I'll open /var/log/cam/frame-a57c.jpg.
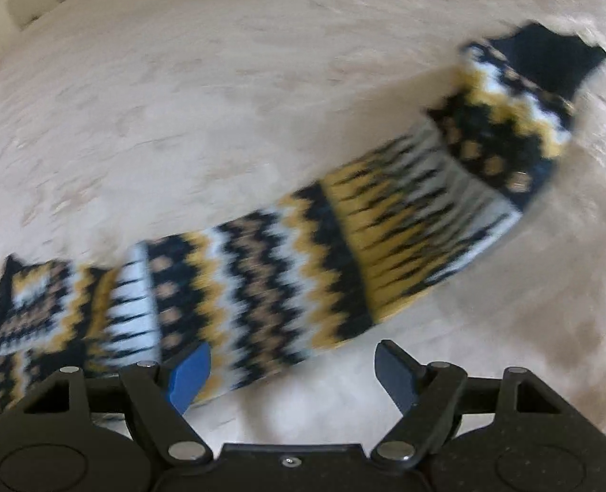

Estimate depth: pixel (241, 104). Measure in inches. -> 11.9
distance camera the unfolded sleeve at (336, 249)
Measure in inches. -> 7.9
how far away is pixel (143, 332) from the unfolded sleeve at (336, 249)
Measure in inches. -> 5.2
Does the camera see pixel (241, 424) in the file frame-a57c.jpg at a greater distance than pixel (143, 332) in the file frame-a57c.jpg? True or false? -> false
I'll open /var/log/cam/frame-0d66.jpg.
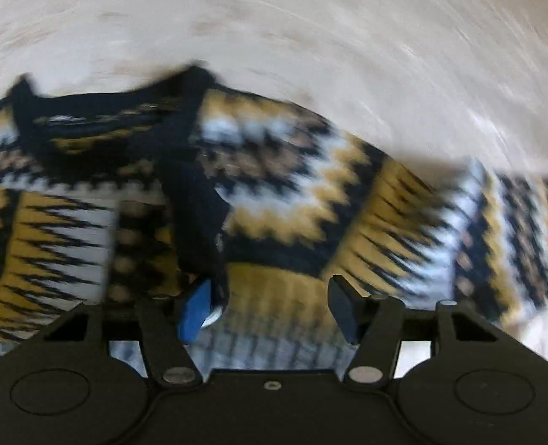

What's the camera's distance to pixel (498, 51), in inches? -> 11.1
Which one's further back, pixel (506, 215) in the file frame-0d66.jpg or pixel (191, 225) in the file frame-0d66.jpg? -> pixel (506, 215) in the file frame-0d66.jpg
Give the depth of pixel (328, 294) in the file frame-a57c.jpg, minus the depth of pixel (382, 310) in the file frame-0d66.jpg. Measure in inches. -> 3.9
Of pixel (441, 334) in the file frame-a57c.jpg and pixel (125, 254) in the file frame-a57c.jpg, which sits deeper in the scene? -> pixel (125, 254) in the file frame-a57c.jpg
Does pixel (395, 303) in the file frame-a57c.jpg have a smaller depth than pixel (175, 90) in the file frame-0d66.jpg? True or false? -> true
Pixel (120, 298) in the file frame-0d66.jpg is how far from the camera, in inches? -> 6.1
